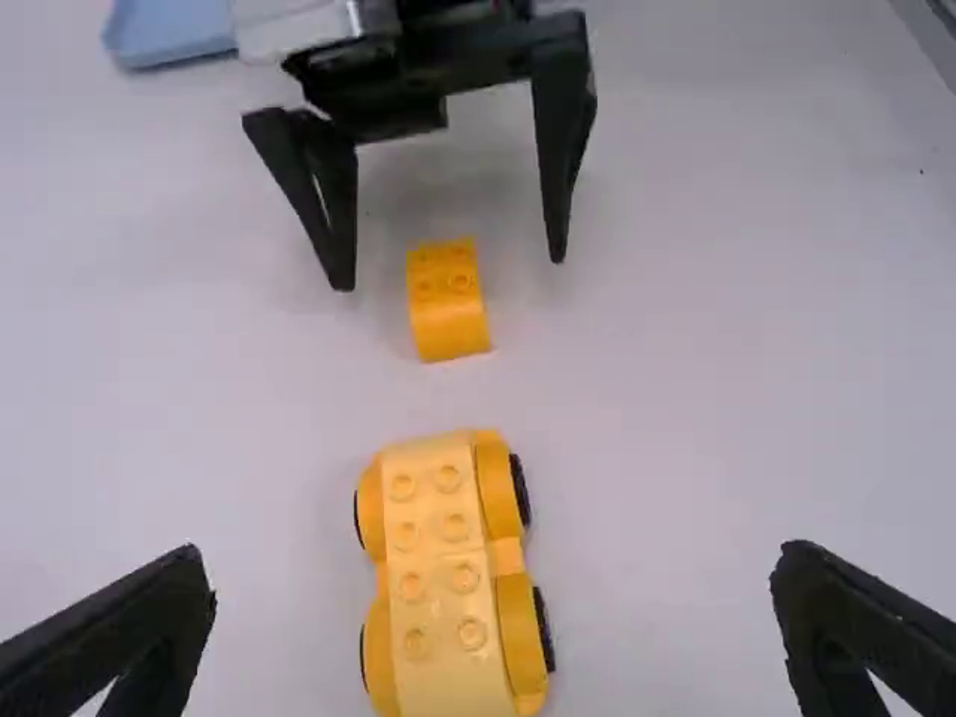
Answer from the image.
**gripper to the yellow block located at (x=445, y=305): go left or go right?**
Left.

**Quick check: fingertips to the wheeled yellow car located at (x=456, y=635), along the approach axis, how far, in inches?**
Approximately 1.9 inches.

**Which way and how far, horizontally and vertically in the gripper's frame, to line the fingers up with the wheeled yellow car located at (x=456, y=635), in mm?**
Left by 11 millimeters, down by 75 millimeters.

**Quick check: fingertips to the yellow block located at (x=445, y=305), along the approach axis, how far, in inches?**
Approximately 6.5 inches.

